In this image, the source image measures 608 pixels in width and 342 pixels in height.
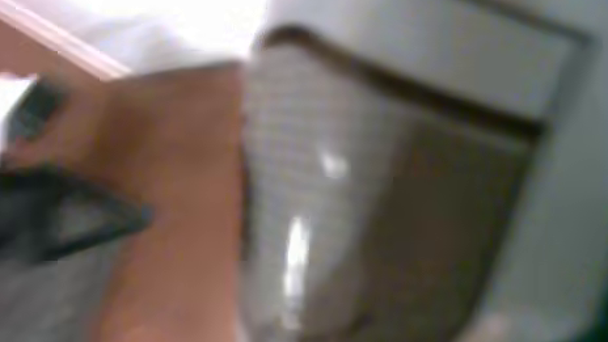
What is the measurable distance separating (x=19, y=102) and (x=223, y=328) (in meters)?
0.291

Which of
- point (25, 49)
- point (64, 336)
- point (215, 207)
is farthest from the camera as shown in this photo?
point (25, 49)

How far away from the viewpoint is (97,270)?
0.634 meters

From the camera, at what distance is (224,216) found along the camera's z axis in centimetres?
52.8

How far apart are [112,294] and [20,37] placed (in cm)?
53.9

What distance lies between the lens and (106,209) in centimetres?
29.1

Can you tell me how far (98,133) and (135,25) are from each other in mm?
271

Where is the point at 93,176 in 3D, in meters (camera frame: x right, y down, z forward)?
(-0.380, 0.009, 0.767)

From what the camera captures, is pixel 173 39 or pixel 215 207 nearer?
pixel 215 207

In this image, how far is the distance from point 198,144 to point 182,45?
0.172 metres

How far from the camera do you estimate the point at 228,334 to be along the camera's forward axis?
45.0 centimetres

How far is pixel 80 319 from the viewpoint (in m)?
0.607

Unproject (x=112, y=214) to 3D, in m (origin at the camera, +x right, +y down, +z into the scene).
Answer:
(-0.132, 0.030, 0.292)

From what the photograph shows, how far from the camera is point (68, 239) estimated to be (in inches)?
10.74

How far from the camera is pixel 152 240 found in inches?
23.22

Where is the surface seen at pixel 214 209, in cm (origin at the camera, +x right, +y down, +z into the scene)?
(-11.4, 4.8, 54.5)

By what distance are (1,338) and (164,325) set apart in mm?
246

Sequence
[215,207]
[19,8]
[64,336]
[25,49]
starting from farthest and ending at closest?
[25,49] → [19,8] → [64,336] → [215,207]

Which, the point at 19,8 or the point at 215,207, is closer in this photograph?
the point at 215,207

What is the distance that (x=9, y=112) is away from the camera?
0.989 ft

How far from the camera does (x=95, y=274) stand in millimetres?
635

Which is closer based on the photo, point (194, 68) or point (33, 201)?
point (33, 201)

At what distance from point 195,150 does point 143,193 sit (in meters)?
0.113
